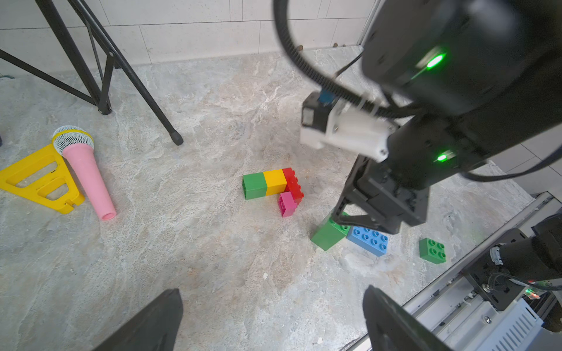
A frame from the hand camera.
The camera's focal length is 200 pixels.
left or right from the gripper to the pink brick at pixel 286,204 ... right
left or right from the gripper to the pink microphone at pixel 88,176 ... left
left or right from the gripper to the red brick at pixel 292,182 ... right
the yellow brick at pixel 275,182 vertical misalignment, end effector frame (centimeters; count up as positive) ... -6.8
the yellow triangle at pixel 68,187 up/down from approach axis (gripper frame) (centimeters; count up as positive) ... -5.3
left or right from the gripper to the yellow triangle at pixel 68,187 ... left
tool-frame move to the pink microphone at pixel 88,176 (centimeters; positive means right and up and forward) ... -29.1, -4.1, 22.0
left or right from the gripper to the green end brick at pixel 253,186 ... left
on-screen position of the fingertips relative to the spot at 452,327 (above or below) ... above
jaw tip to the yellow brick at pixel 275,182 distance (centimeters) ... 26.0
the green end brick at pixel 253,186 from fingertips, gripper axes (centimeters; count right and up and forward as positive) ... -3.4, -6.8, 24.0
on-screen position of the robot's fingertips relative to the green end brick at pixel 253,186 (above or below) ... below
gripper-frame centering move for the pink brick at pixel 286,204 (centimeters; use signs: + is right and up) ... 2.3, -9.1
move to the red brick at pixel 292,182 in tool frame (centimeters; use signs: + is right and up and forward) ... 3.5, -7.1, 25.7
